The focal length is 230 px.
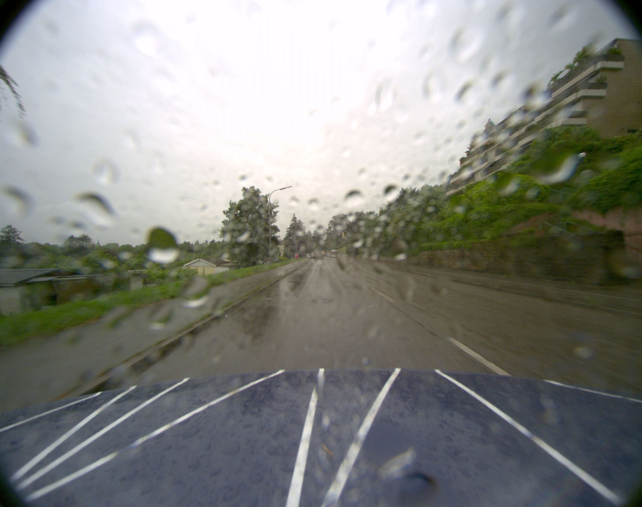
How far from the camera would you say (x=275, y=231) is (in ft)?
115

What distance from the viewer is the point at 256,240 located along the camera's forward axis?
1305 inches

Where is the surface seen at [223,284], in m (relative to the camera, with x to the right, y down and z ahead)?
(-4.97, 1.44, 11.31)

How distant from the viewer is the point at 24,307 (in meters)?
10.2

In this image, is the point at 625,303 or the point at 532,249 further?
the point at 532,249

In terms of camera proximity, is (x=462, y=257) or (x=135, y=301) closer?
(x=135, y=301)

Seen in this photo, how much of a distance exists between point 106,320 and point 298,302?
4.95 m

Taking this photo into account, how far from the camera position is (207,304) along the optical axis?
23.8 ft

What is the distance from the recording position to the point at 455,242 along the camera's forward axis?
54.9ft

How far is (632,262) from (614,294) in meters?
3.30

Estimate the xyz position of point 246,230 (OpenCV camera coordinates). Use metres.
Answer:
(-10.67, -3.60, 31.71)

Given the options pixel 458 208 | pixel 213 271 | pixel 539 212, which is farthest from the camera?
pixel 213 271

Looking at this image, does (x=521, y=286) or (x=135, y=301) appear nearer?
(x=135, y=301)

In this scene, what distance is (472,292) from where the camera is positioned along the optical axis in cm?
875

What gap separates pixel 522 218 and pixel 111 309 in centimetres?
1812

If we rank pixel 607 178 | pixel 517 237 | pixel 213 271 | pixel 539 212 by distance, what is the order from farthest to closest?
pixel 213 271
pixel 539 212
pixel 517 237
pixel 607 178

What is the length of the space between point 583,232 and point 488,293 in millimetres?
6475

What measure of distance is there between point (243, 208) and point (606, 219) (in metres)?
33.1

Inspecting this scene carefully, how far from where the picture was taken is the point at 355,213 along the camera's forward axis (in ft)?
224

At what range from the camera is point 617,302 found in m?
6.07

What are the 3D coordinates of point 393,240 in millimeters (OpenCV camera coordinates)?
(9283, -2103, 29475)

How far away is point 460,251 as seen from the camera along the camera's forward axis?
15.6 metres

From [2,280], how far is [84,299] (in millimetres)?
3105
